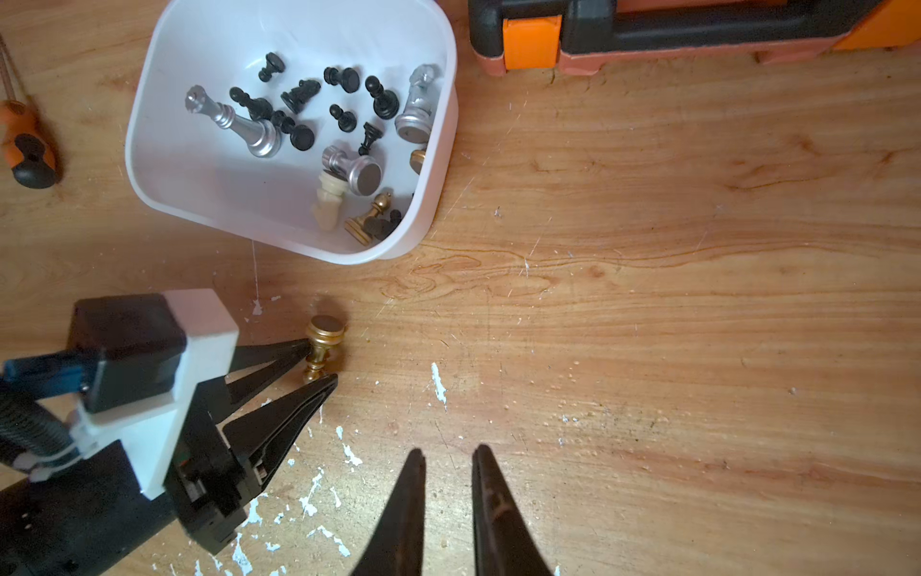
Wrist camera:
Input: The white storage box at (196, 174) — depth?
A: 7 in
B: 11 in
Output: B
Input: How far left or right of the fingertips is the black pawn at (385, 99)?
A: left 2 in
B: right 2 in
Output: A
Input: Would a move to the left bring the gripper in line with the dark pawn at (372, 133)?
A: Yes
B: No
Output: A
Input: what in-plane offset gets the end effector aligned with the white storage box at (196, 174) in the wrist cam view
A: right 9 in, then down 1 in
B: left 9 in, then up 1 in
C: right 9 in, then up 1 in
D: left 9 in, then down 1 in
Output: B
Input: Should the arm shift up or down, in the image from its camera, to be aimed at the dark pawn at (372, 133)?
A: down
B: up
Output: B
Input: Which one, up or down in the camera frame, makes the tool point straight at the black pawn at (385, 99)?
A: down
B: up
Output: B
